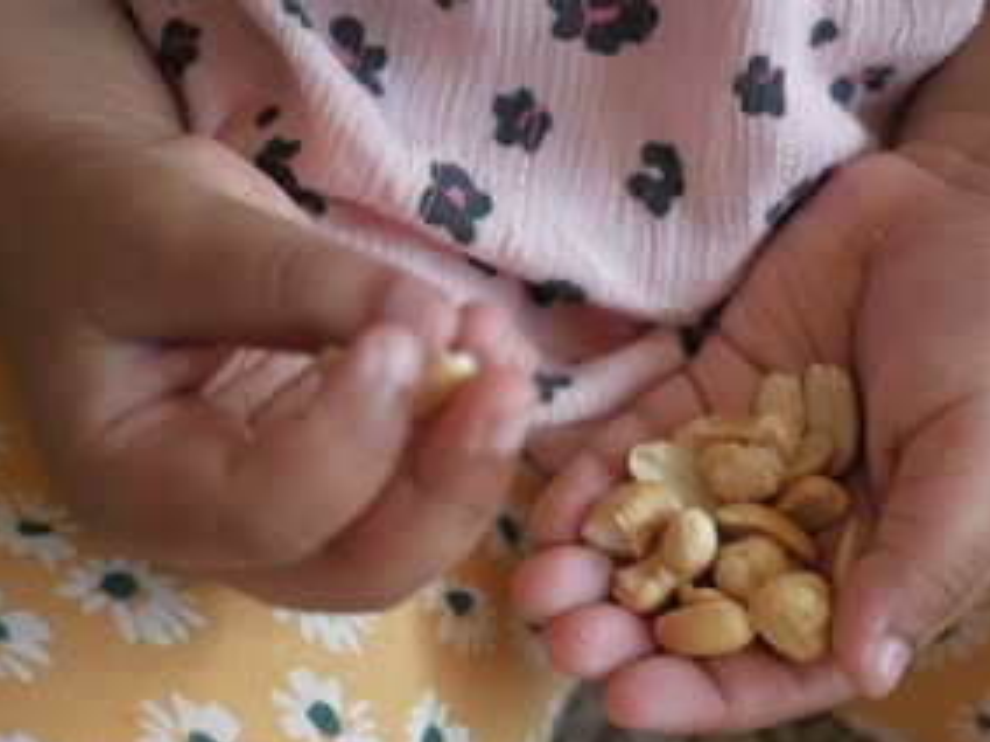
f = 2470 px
**Question:** What's the camera depth reading for the pile of nut at pixel x=750, y=516?
[A] 9.2 cm [B] 18.4 cm [C] 37.1 cm
**Answer:** [C]

**Question:** Can you estimate how wide the pile of nut at pixel x=750, y=516 actually is?
[A] 3.7 cm [B] 5.7 cm
**Answer:** [A]

